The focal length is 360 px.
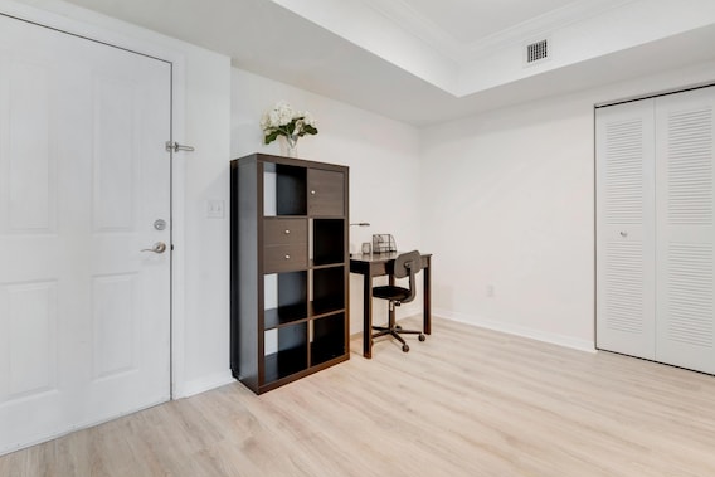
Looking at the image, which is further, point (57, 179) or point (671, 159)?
point (671, 159)

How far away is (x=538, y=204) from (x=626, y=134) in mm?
870

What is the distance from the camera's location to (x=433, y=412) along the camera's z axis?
2189 millimetres

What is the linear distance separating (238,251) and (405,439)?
157cm

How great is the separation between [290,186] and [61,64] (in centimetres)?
150

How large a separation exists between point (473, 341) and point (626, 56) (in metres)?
2.54

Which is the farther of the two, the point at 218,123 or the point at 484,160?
the point at 484,160

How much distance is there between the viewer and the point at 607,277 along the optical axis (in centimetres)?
321

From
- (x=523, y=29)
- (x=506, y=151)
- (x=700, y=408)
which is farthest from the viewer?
(x=506, y=151)

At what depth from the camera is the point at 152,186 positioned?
2114 millimetres

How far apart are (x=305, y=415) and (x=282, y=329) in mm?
911

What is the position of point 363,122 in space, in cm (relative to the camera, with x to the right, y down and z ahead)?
(5, -119, 364)

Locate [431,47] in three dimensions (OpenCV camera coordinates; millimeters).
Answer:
(607, -1596, 2980)

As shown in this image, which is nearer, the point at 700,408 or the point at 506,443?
the point at 506,443

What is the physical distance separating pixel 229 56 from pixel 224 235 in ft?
4.09

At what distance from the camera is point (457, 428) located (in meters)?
2.02

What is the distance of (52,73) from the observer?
1.76 metres

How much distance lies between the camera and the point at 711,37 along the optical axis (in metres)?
2.36

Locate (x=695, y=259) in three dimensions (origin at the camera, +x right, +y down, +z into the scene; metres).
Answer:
(2.52, 0.15, 2.83)

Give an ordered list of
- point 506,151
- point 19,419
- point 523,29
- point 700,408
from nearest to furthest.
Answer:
1. point 19,419
2. point 700,408
3. point 523,29
4. point 506,151

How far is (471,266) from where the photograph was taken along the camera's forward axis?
4.04m

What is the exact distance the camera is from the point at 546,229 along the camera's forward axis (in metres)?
3.51

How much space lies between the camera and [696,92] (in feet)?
9.12
